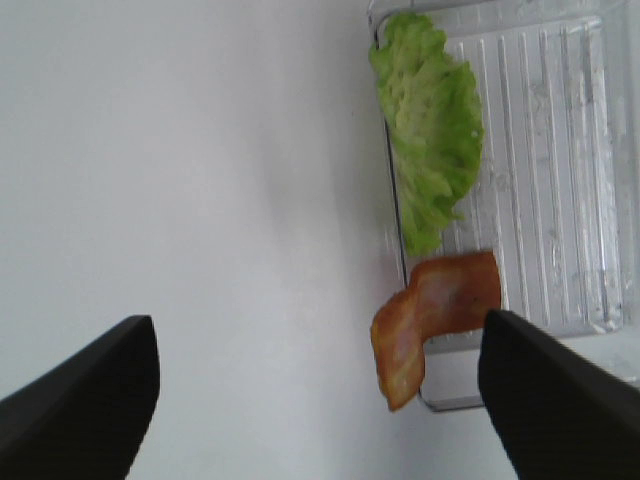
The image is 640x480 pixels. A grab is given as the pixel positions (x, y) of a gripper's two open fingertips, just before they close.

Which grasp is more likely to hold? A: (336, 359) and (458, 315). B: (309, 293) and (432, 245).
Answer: A

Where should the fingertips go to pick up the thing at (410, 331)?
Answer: [[349, 318], [519, 363]]

